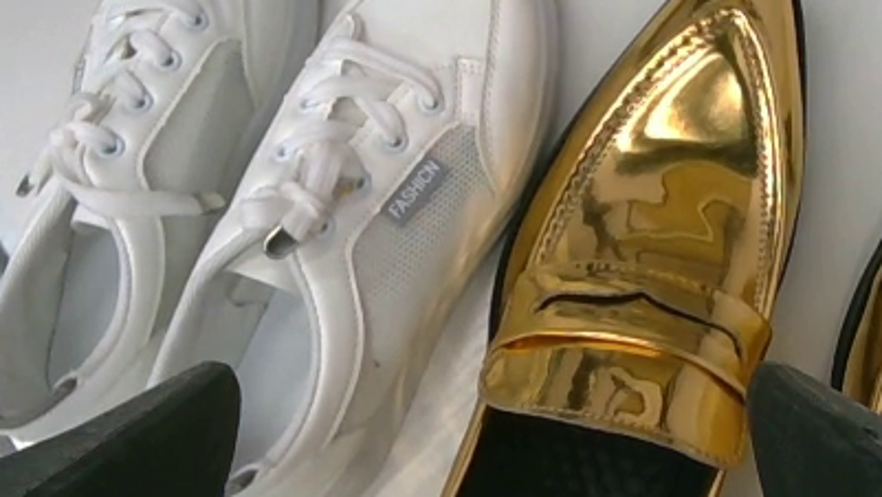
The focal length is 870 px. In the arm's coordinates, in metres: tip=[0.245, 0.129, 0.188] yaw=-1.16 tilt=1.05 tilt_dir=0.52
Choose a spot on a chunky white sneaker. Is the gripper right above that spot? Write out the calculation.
Chunky white sneaker: at (201, 31)
Going straight down, the gripper lands at: (557, 397)
Error right in the picture ≈ -0.132 m
Error up in the picture ≈ 0.133 m
Picture right, in the arm's axes = (cos(yaw), sin(yaw)) = (cos(-1.16), sin(-1.16)) = (0.399, -0.917)
Picture up, in the arm's axes = (-sin(yaw), cos(yaw)) = (0.917, 0.399)
Move = error right * picture right + error up * picture up = -0.132 * (0.399, -0.917) + 0.133 * (0.917, 0.399) = (0.069, 0.174) m
Target = tip + move = (0.245, 0.129) + (0.069, 0.174) = (0.314, 0.303) m
Length of the move = sqrt(0.069^2 + 0.174^2) = 0.187 m
Lined up (within 0.02 m)? 0.187 >= 0.02, so no
